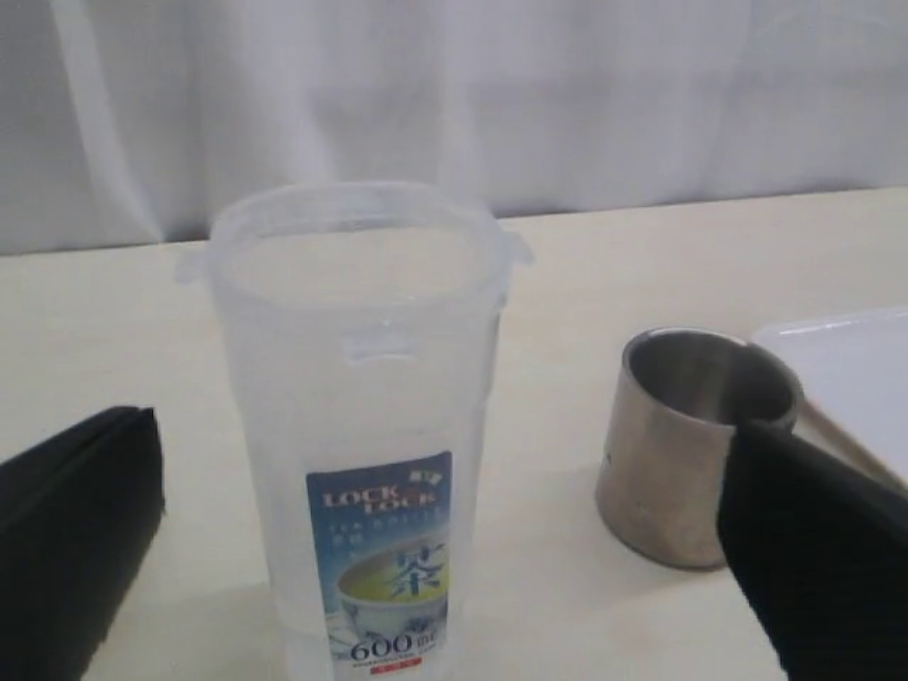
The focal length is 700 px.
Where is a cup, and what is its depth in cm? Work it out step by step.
Position in the image: (691, 383)
Edge pixels: (648, 557), (727, 336)
Size in pixels = sqrt((727 - 648)^2 + (557 - 336)^2) = 235 px
Physical size: about 10.2 cm
Depth = focal length * physical size / size in pixels = 700 * 10.2 / 235 = 30.4 cm
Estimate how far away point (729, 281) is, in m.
0.522
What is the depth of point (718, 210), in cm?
63.9
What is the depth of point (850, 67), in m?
0.625
